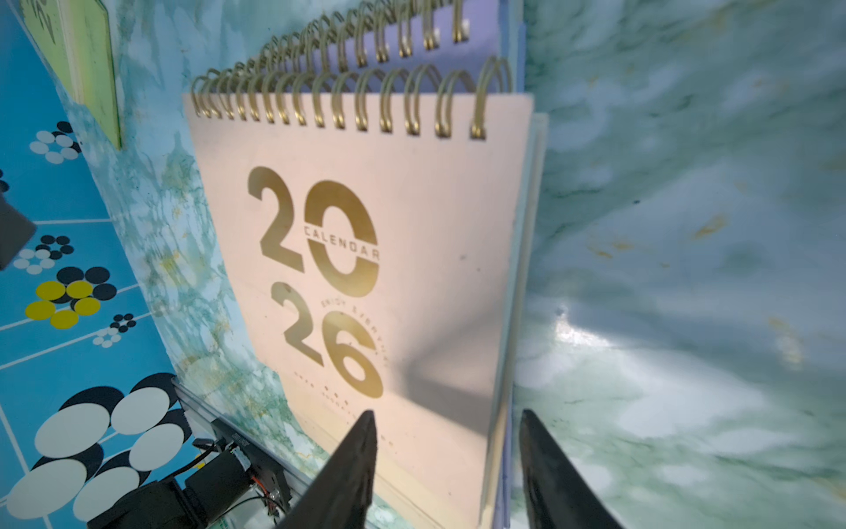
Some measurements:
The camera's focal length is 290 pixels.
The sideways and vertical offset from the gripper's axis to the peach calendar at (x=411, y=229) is 0.008 m left and 0.060 m up.
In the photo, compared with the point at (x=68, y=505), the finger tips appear higher.
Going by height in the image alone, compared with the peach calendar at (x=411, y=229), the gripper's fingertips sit lower.
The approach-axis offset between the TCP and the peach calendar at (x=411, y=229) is 0.009 m.
